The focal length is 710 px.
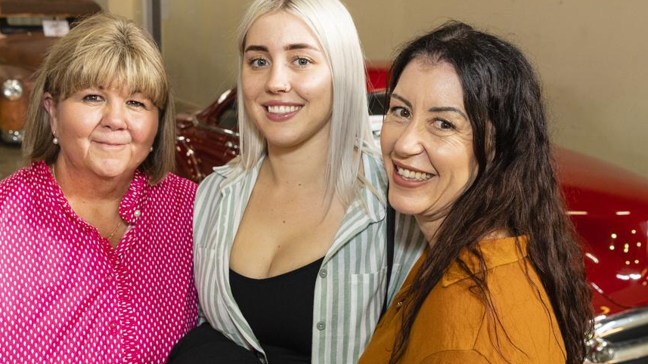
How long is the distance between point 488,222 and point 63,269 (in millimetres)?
878

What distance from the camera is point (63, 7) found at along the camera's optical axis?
994 centimetres

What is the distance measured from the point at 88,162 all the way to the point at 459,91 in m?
0.82

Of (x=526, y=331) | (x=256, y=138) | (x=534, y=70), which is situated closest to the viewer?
(x=526, y=331)

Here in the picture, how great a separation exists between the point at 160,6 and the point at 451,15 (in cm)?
857

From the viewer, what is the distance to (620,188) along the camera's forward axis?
315cm

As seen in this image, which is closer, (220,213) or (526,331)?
(526,331)

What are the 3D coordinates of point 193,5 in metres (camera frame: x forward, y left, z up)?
(12.69, 2.31, 3.11)

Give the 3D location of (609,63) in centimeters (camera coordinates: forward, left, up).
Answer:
(530, -211, 87)

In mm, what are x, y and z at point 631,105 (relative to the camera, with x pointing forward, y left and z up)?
(5173, -2229, 554)

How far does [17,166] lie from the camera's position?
7893 mm

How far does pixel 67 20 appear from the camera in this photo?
9876 millimetres

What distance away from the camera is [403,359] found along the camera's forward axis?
3.84 ft

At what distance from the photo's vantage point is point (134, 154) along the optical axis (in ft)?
5.27

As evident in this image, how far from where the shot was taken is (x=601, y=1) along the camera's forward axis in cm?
532

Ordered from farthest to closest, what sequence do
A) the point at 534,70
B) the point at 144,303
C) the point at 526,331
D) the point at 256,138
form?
1. the point at 256,138
2. the point at 144,303
3. the point at 534,70
4. the point at 526,331

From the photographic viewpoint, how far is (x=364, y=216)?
5.23 ft

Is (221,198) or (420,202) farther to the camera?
(221,198)

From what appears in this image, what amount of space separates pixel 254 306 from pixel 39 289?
451mm

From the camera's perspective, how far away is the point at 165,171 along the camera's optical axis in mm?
1780

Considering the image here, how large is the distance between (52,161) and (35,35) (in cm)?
902

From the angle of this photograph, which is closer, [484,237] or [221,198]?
[484,237]

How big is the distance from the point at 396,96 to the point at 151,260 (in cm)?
70
